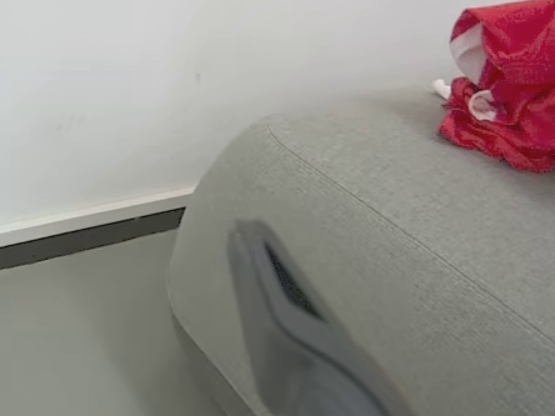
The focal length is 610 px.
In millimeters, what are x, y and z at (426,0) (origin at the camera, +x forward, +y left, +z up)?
(1050, -227, 328)

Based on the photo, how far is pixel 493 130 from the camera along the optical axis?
552mm

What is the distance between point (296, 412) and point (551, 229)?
1.458 feet

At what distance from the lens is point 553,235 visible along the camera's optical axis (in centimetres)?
48.9

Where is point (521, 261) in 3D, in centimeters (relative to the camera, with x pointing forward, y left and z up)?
(46.7, -15.6, -3.5)

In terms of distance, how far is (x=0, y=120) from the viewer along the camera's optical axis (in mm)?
632

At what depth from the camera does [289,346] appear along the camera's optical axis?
0.290ft

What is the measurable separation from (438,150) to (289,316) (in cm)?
48.3

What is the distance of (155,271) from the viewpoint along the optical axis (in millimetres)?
859

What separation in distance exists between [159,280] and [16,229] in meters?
0.216

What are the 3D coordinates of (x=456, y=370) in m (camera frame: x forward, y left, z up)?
(0.445, -0.112, -0.105)

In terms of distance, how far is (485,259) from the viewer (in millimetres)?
468

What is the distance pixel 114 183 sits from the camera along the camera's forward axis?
0.812 meters

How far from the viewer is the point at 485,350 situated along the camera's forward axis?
440 millimetres

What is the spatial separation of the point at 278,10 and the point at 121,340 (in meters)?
0.477

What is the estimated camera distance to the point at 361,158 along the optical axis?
0.537 metres

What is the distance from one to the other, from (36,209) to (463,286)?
508 millimetres

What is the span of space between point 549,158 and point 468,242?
11.6cm
